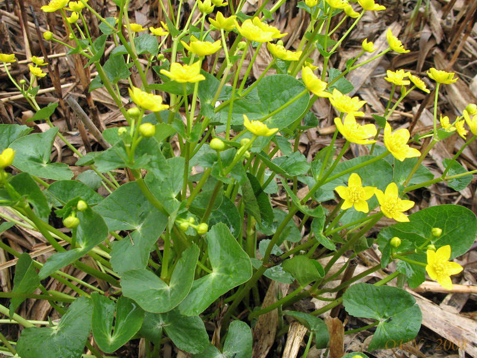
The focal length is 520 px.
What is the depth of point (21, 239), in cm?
66.3
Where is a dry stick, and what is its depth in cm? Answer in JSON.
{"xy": [87, 122], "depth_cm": 60.6}
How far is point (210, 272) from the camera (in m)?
0.465
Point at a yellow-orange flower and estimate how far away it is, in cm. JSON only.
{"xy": [442, 266], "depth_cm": 44.8}
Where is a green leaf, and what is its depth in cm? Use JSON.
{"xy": [135, 219], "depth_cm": 47.5}
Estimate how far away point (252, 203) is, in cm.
51.1
